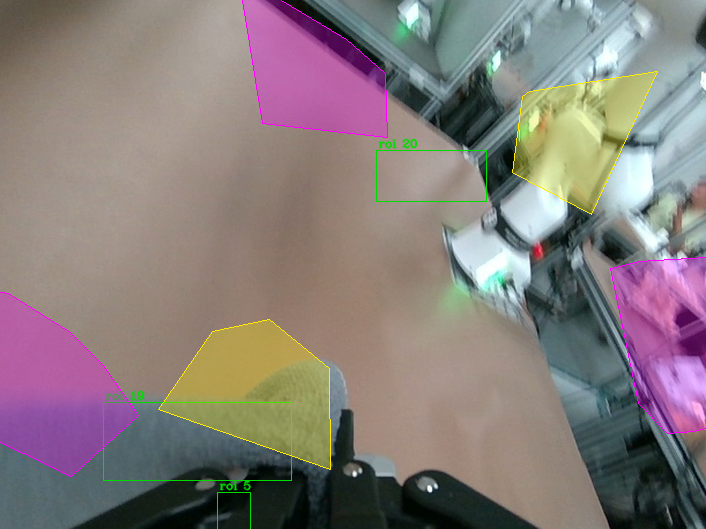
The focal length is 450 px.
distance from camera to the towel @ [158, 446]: 5.6 in
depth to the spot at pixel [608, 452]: 60.6 in
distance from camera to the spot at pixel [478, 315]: 36.4 in
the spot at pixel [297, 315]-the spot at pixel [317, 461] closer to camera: The spot at pixel [317, 461]
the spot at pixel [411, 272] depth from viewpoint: 34.3 in
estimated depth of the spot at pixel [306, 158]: 35.2 in
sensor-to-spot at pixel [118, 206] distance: 21.4 in
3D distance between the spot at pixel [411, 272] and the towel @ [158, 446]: 29.6 in
